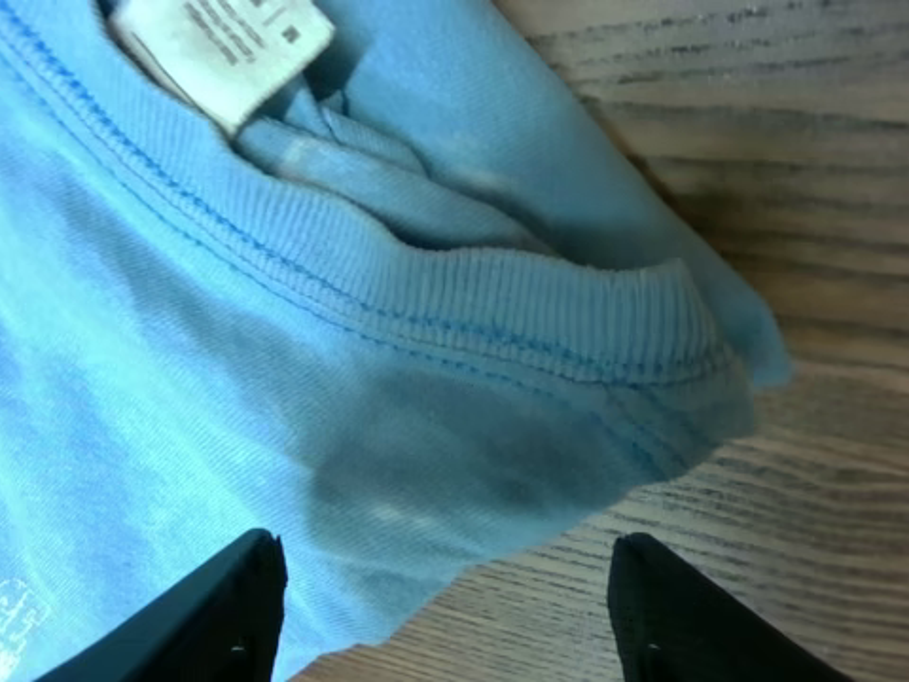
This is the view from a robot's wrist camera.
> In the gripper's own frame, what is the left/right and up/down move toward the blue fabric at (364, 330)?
1.5 cm left / 2.6 cm up
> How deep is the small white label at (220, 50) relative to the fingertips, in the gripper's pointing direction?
5.5 cm
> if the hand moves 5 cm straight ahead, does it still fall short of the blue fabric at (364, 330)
no
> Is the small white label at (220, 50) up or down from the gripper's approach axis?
up
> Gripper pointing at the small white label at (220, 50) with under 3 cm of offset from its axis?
no
